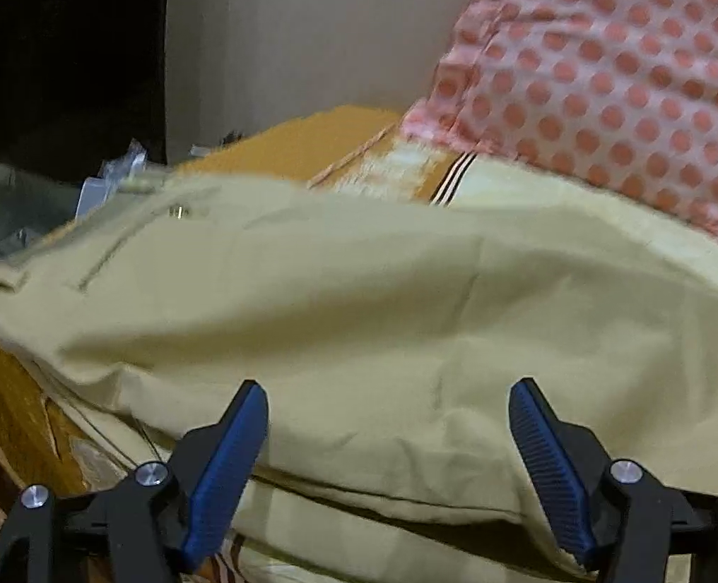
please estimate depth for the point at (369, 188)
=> 35.0 centimetres
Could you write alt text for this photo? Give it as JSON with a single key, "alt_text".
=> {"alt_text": "Khaki pants laid out on a bed near a pink polka-dot pillow, with two gripper fingers in the foreground"}
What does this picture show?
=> A gripper with two blue-padded fingers is held over khaki pants spread on a bed, with a pink polka-dot pillow behind them.
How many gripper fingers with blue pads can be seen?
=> There are two gripper fingers with blue pads.
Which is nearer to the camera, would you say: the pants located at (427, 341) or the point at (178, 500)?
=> the point at (178, 500)
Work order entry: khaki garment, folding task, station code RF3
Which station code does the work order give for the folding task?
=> The work order gives station code RF3.
